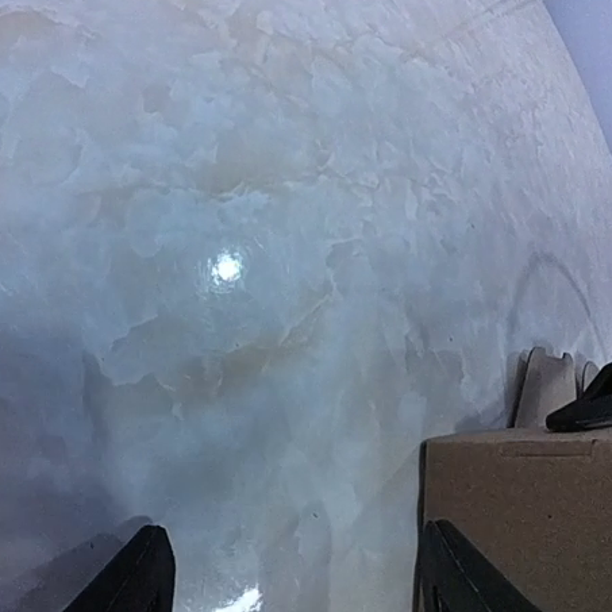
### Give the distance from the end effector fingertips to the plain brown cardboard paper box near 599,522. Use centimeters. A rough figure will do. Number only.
8

